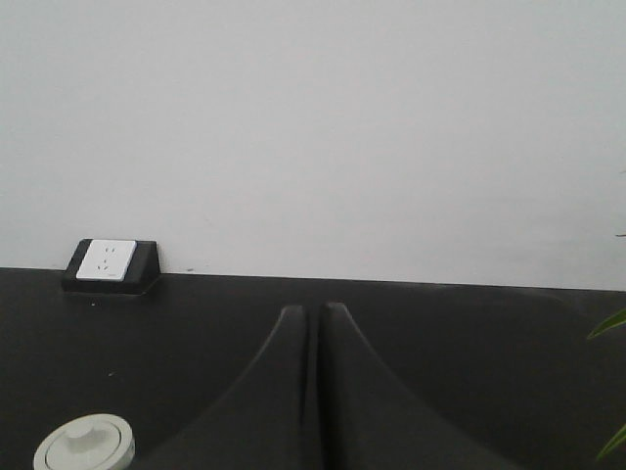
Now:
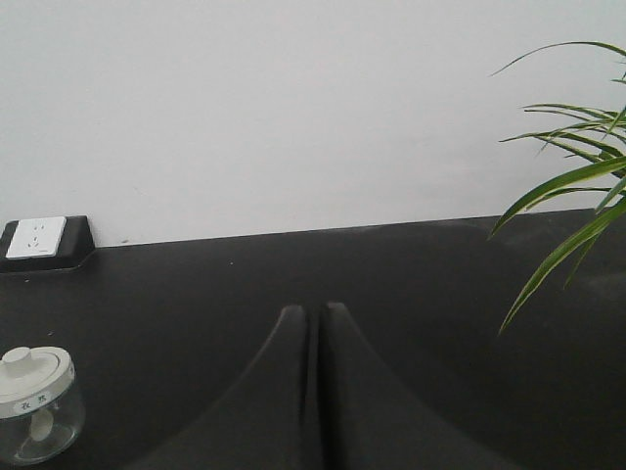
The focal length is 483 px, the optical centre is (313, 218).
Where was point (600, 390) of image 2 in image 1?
out of view
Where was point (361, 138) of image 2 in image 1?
[445, 192]
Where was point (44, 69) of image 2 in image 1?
[132, 96]
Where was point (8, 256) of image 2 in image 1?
[78, 276]
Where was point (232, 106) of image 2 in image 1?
[312, 147]
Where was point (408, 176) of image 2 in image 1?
[492, 237]
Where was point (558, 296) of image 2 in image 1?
out of view
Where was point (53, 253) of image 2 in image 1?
[121, 278]
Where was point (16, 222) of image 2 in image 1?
[88, 241]
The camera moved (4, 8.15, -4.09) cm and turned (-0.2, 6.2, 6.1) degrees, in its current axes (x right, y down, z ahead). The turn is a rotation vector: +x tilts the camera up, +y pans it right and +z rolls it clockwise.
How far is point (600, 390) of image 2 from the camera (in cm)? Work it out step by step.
In image 1: out of view, so can't triangulate
Depth ≈ 49.3 cm
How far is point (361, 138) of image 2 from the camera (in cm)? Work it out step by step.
In image 1: (445, 192)
Lens distortion: small
With the camera's turn undone = (445, 192) rotated by (0.2, -6.2, -6.1) degrees = (387, 180)
Disparity in y = 180 − 138 = 42 px
Pixels from centre = 180 − 218 = -38 px
Depth = (focal length × move down − pixels from centre × move ahead) ÷ disparity = (483 × 8.15 − (-38) × (-4.09)) ÷ 42 = (3936.45 − 155.42) ÷ 42 = 3781.03 ÷ 42 = 90.0 cm
